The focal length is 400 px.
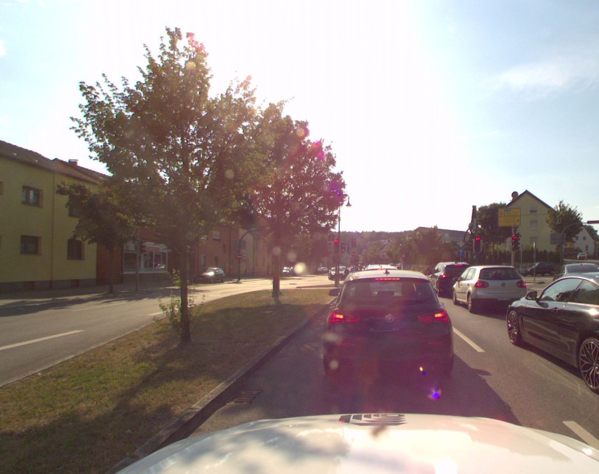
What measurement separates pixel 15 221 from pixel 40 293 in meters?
4.17

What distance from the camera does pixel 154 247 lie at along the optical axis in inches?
1531

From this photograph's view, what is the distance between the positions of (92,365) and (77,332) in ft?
15.7

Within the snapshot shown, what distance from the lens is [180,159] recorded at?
6.41m

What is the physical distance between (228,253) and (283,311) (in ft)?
143

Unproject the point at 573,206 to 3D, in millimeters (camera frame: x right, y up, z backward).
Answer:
(38366, 4366, -50698)

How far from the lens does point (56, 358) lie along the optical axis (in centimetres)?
737

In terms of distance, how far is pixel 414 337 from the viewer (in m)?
4.64

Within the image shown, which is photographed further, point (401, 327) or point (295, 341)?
point (295, 341)

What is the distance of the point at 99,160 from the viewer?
6.47 meters

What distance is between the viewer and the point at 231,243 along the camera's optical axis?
185 feet

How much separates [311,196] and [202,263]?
112 feet

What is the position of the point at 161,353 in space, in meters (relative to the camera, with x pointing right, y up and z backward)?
(-2.12, -1.85, -6.79)

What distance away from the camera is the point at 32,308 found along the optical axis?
58.1ft

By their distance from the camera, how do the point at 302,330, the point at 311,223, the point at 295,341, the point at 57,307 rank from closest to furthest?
the point at 295,341
the point at 302,330
the point at 311,223
the point at 57,307

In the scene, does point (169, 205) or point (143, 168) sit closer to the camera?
point (169, 205)

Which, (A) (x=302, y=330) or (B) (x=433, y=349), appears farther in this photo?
(A) (x=302, y=330)

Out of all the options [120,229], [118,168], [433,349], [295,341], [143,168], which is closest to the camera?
[433,349]

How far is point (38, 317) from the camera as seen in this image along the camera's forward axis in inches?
560

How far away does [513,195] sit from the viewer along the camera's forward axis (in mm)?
69259

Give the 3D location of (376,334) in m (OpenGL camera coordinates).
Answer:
(0.97, -1.18, -4.78)

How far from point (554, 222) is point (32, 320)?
193 feet

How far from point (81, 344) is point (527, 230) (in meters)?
69.1
